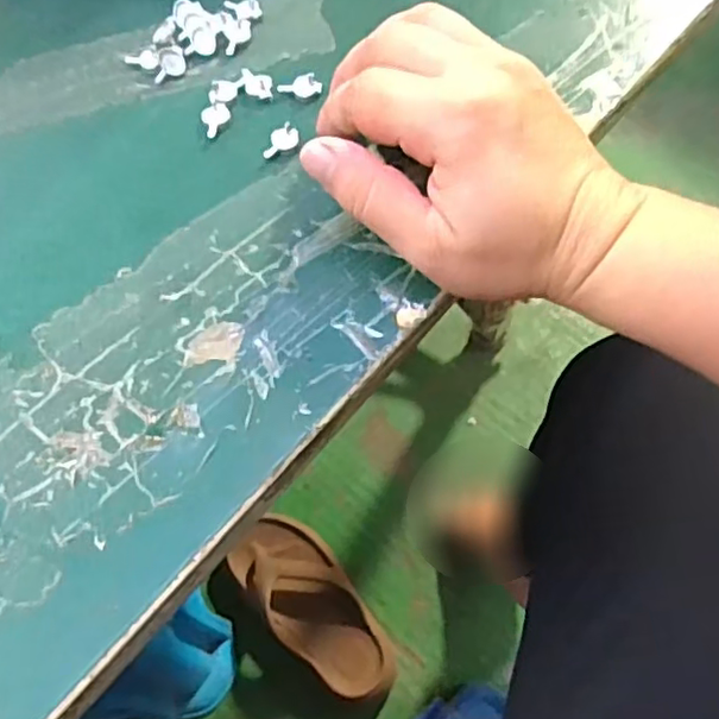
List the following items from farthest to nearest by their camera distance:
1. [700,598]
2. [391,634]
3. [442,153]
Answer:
[391,634], [700,598], [442,153]

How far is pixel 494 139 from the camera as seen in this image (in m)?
0.23

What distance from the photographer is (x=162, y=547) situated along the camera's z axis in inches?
9.11

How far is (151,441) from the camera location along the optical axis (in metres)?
0.24

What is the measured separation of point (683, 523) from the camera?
1.393ft

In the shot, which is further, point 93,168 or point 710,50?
point 710,50

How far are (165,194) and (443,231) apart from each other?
11.9cm

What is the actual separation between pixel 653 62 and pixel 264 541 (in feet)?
2.42

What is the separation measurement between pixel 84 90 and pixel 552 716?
0.41 metres

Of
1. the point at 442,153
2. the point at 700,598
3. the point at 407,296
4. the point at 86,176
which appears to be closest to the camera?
the point at 442,153

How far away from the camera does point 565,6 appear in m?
0.33

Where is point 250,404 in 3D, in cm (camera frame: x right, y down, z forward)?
(-3.7, 1.6, 25.0)

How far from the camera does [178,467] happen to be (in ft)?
0.79

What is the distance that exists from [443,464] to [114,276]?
772mm

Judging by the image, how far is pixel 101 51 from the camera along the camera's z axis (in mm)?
329

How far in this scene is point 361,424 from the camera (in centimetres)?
102.2

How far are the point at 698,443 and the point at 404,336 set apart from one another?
10.20 inches

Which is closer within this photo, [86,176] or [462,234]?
[462,234]

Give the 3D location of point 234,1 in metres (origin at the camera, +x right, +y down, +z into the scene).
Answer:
(-0.056, -0.161, 0.332)

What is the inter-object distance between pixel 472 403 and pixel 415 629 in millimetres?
317

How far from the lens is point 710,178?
1181 millimetres

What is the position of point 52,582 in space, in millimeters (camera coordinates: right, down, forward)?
(-95, 69, 227)

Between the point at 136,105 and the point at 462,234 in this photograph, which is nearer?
the point at 462,234
